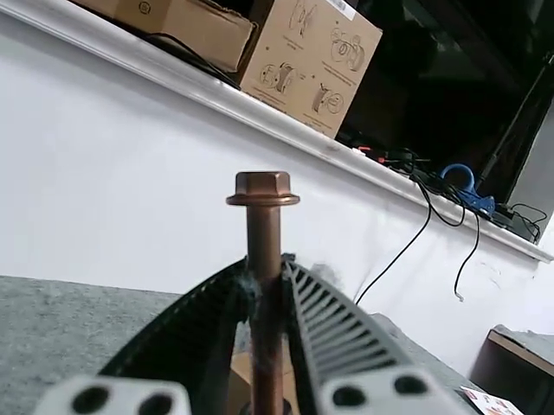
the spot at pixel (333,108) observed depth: 63.2 centimetres.
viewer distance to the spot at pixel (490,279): 104.4 centimetres.
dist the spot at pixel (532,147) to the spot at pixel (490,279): 53.5 centimetres.
